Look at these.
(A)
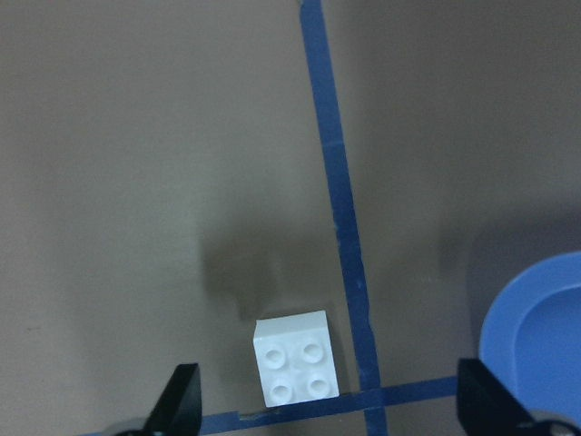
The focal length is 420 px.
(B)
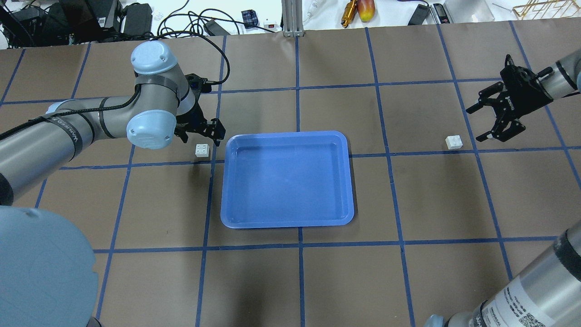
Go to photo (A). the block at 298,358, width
approximately 1.3 in
